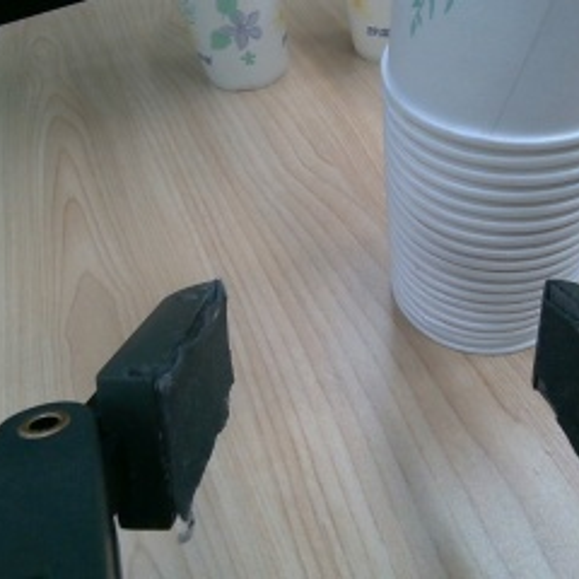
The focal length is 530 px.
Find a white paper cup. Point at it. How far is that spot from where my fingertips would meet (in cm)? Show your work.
Where the fingertips would meet: pixel (382, 320), depth ≈ 11.2 cm
White paper cup: pixel (237, 27), depth ≈ 28.9 cm
Ahead = object depth − fingertip depth = 28.9 − 11.2 = 17.7 cm
Right of the fingertips ≈ -6.6 cm
Down from the fingertips ≈ -15.2 cm
Distance = √(ahead² + right² + down²) = √(17.7² + (-6.6)² + (-15.2)²) = 24.2 cm
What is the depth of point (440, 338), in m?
0.195
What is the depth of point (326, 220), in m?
0.245
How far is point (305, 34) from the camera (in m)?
0.359
